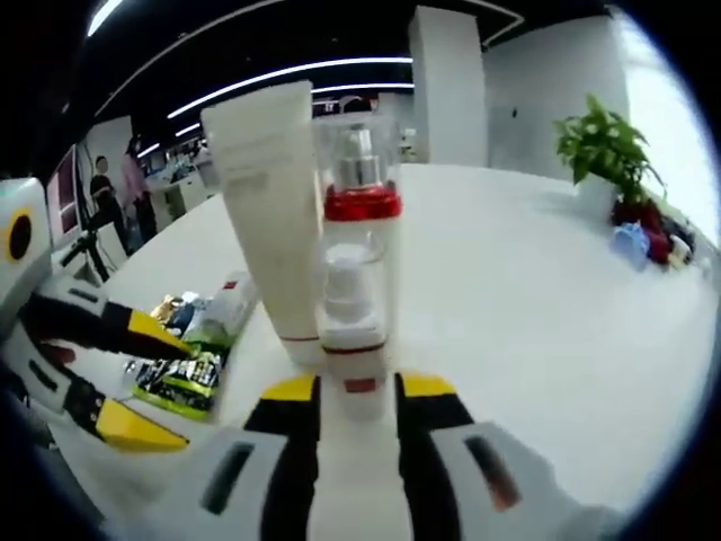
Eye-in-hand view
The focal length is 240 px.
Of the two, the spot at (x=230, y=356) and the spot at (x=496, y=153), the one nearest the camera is the spot at (x=230, y=356).
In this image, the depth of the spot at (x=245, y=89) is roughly 136.8 inches.
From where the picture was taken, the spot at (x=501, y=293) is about 8.8 inches away.
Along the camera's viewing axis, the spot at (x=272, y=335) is 8.0 inches out.
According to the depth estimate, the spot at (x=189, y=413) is 4.9 inches from the camera.
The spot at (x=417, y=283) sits 9.9 inches from the camera.
